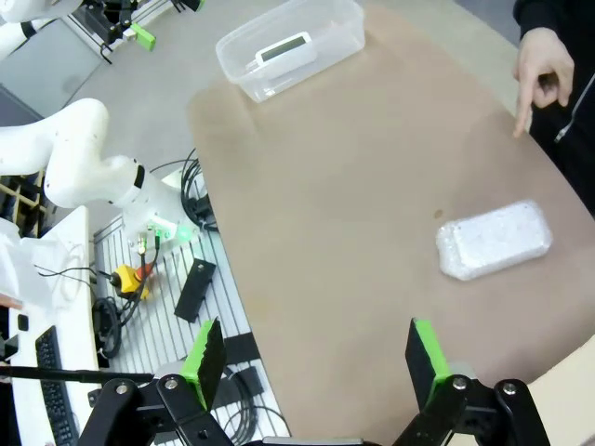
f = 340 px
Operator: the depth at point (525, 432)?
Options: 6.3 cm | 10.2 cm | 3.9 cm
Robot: 6.3 cm
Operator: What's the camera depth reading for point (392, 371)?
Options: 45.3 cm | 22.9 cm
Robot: 45.3 cm
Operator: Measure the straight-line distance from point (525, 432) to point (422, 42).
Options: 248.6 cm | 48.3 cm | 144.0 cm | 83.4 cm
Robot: 83.4 cm
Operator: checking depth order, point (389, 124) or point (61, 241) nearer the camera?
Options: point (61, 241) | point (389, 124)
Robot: point (389, 124)
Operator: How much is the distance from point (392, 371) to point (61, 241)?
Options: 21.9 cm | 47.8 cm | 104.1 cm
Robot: 104.1 cm
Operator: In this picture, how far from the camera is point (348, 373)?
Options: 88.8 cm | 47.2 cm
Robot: 47.2 cm
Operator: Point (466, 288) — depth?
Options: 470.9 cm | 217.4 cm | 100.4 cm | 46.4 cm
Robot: 46.4 cm
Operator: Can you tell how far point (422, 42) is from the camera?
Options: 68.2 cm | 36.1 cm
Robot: 68.2 cm
